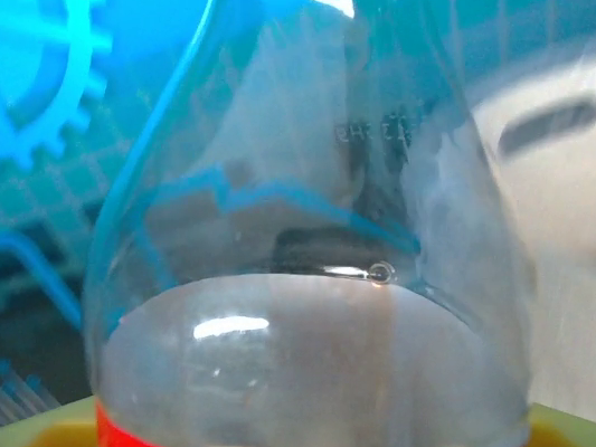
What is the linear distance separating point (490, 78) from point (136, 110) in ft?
1.003

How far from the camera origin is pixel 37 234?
17.18 inches

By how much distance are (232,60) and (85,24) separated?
0.384 ft

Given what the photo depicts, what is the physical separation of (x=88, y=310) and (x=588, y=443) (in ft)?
1.645

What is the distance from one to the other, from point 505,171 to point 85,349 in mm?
498

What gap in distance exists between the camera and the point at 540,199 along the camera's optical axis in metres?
0.377

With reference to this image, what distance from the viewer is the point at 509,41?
0.364 metres

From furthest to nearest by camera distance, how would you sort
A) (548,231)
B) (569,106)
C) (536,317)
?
(536,317) → (548,231) → (569,106)

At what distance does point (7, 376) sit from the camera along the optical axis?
0.537 metres

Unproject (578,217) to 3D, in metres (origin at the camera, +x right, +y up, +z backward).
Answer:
(0.236, 0.005, -0.370)

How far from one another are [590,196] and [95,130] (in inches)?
16.65

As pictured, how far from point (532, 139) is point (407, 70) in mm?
115

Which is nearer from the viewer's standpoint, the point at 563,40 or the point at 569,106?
the point at 569,106

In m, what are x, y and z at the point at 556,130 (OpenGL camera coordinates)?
(0.202, 0.073, -0.346)

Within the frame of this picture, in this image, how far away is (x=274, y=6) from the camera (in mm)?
345

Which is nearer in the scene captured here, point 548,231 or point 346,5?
point 346,5

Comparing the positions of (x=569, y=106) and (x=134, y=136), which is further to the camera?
(x=134, y=136)

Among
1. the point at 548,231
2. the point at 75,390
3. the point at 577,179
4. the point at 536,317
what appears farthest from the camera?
the point at 75,390

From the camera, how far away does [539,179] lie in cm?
37.0

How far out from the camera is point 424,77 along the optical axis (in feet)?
1.239

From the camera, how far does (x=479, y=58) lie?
371mm

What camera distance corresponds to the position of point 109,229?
436mm

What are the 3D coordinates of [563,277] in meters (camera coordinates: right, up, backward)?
(0.240, -0.049, -0.398)
